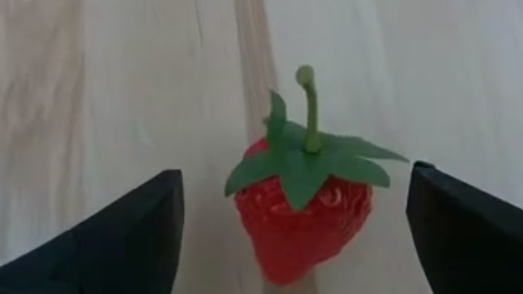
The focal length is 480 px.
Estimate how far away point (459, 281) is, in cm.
8.4
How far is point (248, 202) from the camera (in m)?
0.104
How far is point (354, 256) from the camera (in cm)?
12.7
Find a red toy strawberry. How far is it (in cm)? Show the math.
Pixel: (305, 175)
Endpoints: (257, 142), (352, 235)
Apparent span = sqrt((352 - 257)^2 + (235 - 142)^2) = 133 px
Real span ≈ 3.0 cm
Depth = focal length * real span / apparent span = 480 * 3.0 / 133 = 10.8 cm
